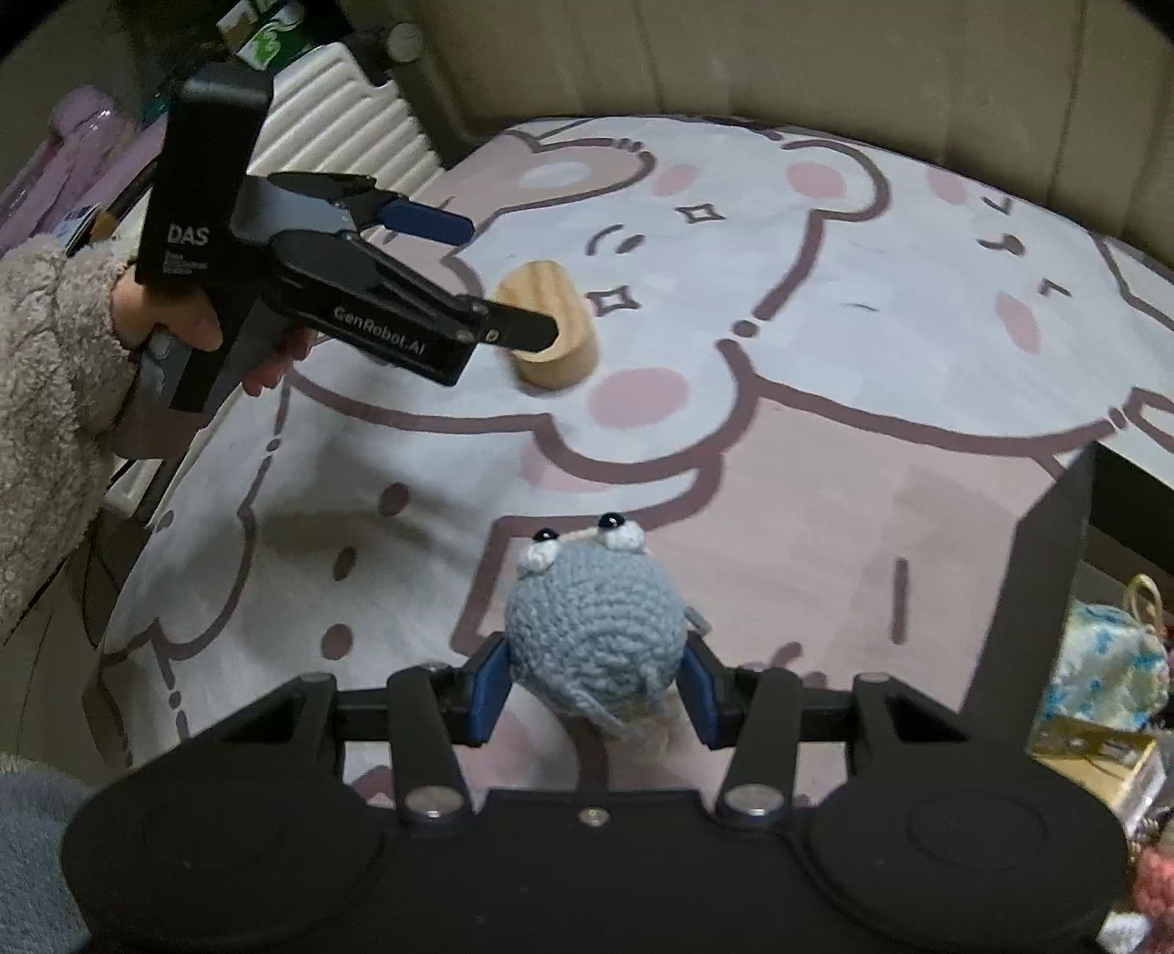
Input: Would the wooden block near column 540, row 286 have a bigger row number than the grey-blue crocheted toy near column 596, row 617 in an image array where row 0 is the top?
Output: no
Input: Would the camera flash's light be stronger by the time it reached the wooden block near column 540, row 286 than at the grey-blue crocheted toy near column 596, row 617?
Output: no
